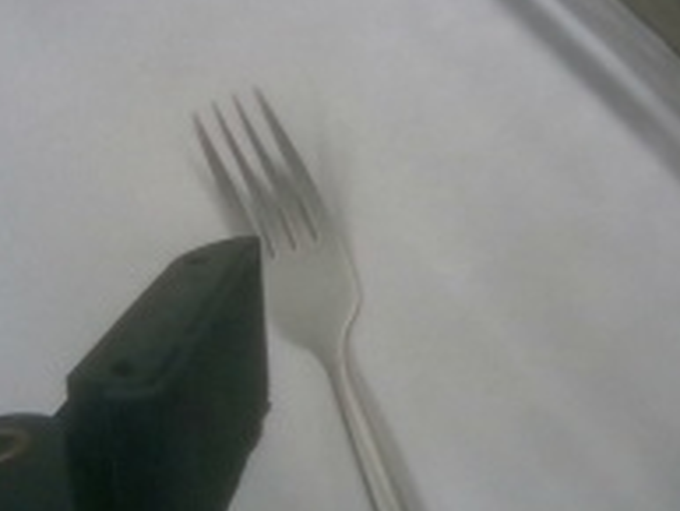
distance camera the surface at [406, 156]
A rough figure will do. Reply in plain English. I'd say 20 cm.
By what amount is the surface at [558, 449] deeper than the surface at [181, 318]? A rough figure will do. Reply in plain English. 9 cm behind.
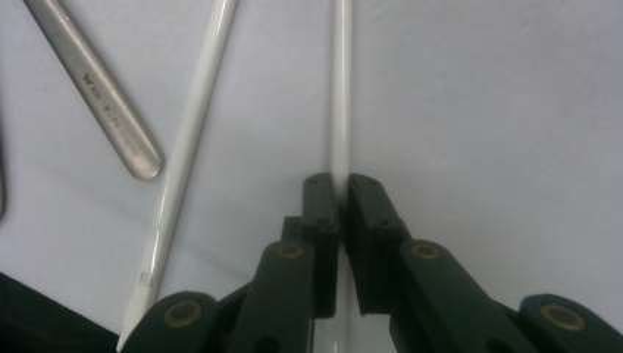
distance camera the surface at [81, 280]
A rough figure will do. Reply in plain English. I'd say 12 cm.
